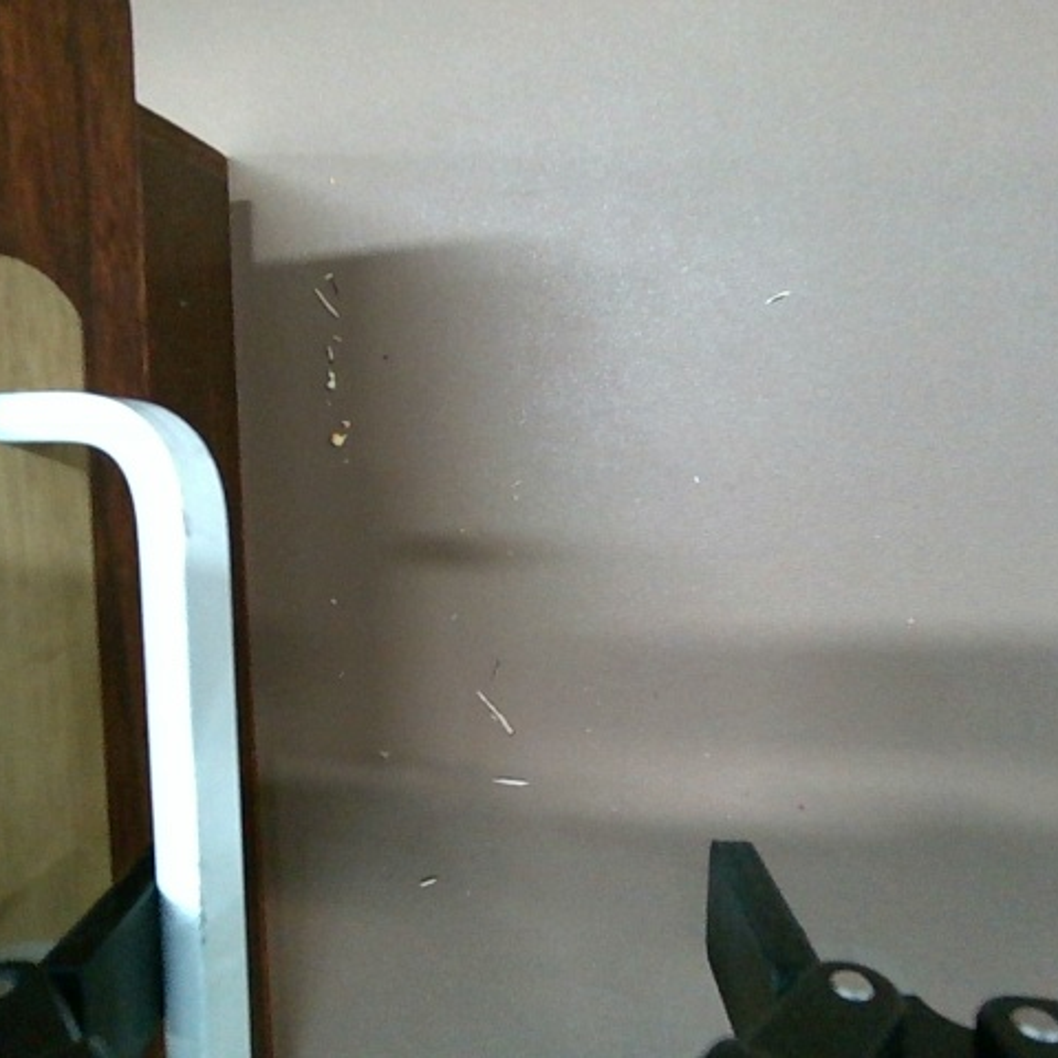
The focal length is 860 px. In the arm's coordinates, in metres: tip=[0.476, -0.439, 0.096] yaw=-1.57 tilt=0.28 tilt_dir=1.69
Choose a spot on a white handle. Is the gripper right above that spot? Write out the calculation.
White handle: pixel (157, 450)
Spot straight below the gripper: (574, 698)
Offset right in the picture ≈ -0.027 m
Offset up in the picture ≈ 0.080 m
Picture right, in the arm's axes = (cos(yaw), sin(yaw)) = (cos(-1.57), sin(-1.57)) = (0.001, -1.000)
Picture up, in the arm's axes = (-sin(yaw), cos(yaw)) = (1.000, 0.001)
Move = offset right * picture right + offset up * picture up = -0.027 * (0.001, -1.000) + 0.080 * (1.000, 0.001) = (0.080, 0.027) m
Goal = tip + move = (0.476, -0.439) + (0.080, 0.027) = (0.556, -0.412) m
Distance to move = sqrt(0.080^2 + 0.027^2) = 0.084 m
Lined up (within 0.02 m)? 0.084 >= 0.02, so no
